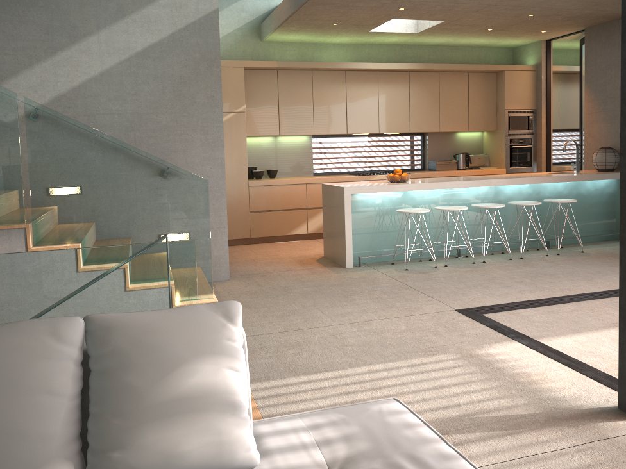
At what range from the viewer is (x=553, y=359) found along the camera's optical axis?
3.54 metres

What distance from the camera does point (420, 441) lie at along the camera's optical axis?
1.87m

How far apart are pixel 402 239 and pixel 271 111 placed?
2.85 metres

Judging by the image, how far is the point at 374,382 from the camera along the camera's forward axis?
3.29 meters

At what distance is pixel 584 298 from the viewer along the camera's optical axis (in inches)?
190

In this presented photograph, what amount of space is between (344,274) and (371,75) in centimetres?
378

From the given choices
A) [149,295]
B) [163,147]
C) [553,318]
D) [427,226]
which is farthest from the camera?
[427,226]

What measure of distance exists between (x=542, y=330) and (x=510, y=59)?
678cm

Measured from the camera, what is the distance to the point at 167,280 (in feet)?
7.65

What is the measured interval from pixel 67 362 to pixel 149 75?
14.2 feet

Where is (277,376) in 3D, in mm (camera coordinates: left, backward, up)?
(210, -3427, -834)

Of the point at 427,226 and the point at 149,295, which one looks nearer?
the point at 149,295

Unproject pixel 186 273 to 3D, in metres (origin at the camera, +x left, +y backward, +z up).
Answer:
(0.52, -2.35, -0.16)

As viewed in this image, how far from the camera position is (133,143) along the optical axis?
546 centimetres

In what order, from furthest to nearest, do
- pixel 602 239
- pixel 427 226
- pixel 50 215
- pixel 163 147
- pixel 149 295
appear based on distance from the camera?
pixel 602 239, pixel 427 226, pixel 163 147, pixel 50 215, pixel 149 295

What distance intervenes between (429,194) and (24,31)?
4.53m

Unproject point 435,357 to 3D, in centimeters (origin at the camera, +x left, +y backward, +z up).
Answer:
(-77, -364, -77)

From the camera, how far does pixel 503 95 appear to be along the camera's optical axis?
8949 millimetres

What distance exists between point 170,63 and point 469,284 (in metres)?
3.60

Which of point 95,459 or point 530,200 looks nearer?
point 95,459

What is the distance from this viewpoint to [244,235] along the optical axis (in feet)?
26.2

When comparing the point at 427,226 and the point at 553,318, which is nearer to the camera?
the point at 553,318

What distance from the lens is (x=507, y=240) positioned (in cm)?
647
